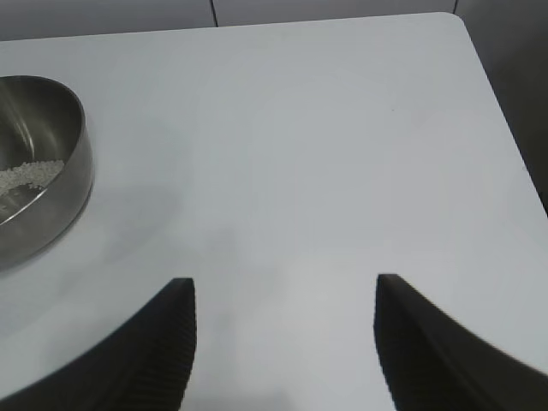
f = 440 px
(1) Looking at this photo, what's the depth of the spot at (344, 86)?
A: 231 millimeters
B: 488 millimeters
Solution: B
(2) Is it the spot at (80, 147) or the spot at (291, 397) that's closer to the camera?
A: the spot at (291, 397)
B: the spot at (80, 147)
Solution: A
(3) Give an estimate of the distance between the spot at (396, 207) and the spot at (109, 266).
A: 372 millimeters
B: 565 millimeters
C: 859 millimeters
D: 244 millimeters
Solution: D
